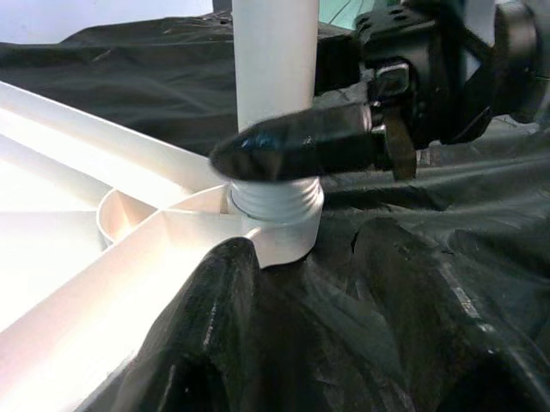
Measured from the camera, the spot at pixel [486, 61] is 0.112 m away.
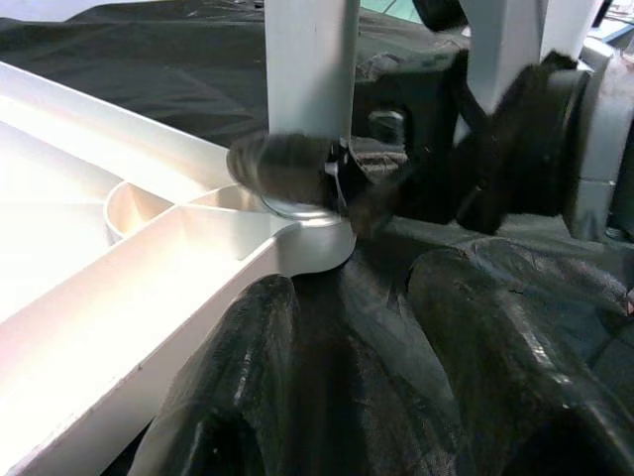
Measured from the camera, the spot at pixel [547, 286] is 0.183 m away.
